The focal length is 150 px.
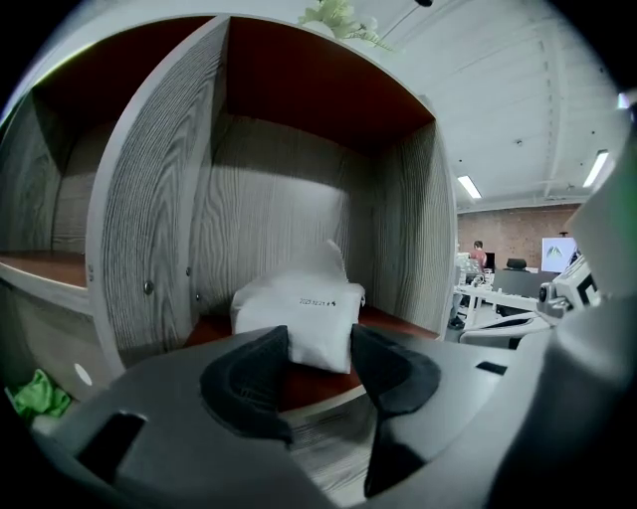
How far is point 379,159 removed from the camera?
0.215 m

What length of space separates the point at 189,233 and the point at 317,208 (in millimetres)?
150

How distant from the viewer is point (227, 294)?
15.6 centimetres

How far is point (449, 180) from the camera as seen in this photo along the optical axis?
0.128m

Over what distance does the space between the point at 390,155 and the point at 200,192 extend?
10.28 inches

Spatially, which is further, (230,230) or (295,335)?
(230,230)

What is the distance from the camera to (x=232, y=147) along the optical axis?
0.146 metres

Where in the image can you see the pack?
(296, 316)

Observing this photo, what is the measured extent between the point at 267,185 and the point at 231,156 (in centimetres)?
5.8

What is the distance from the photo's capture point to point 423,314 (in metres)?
0.153

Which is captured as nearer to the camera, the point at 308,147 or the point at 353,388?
the point at 353,388

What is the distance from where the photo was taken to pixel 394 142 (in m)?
0.182

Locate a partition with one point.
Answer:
[149, 239]

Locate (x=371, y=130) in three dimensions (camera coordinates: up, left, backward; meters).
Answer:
(0.176, -0.074, -0.168)

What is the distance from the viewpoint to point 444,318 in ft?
0.430

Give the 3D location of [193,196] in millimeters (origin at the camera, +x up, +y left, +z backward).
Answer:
(55, 116, -110)

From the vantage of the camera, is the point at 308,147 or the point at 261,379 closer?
the point at 261,379

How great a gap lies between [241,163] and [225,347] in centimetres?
18.8

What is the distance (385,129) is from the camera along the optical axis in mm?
161
